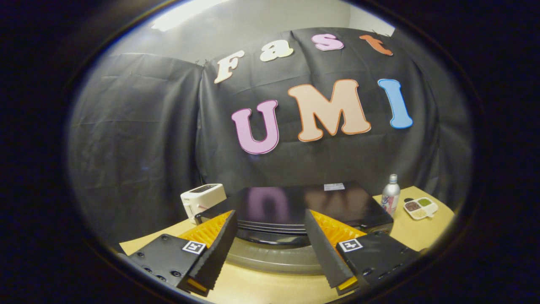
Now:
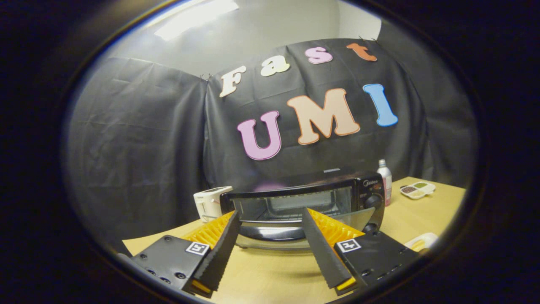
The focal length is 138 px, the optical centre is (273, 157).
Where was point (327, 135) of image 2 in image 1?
[333, 132]
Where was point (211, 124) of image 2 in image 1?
[204, 112]
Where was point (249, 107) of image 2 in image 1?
[246, 94]
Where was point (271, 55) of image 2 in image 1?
[273, 39]
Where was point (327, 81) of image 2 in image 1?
[336, 70]
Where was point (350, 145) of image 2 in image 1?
[357, 147]
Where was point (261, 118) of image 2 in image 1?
[258, 107]
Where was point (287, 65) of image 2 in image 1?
[290, 50]
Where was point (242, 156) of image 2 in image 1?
[236, 148]
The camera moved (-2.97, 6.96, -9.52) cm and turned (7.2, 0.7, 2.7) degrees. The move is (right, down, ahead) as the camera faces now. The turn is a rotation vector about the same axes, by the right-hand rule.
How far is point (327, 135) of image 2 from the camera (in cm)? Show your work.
Match in image 1: (333, 132)
Lens distortion: too large to triangulate
Estimated depth ~ 72.7 cm
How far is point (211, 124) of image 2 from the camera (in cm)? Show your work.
Match in image 1: (204, 112)
Lens distortion: too large to triangulate
Estimated depth ~ 97.6 cm
